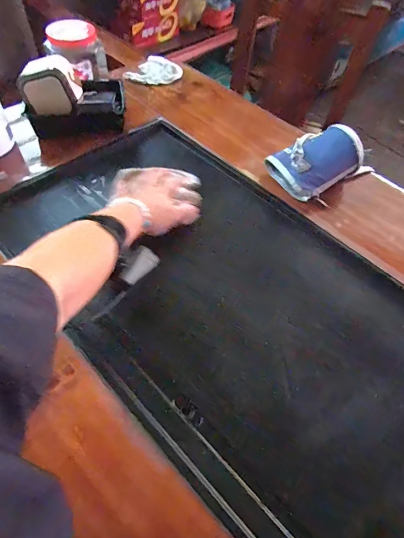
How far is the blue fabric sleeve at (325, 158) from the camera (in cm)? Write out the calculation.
Edge pixels: (277, 183), (361, 141)
Real size ≈ 16.0 cm
Size in the image = √((361 − 277)² + (183 − 141)²) = 94 px
Focal length ≈ 340 px
Distance from the camera = focal length × real size ÷ size in the image = 340 × 16.0 ÷ 94 = 57.9 cm
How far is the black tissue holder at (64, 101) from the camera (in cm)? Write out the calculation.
Edge pixels: (20, 96), (124, 96)
Real size ≈ 19.4 cm
Size in the image = 124 − 20 = 104 px
Distance from the camera = focal length × real size ÷ size in the image = 340 × 19.4 ÷ 104 = 63.4 cm
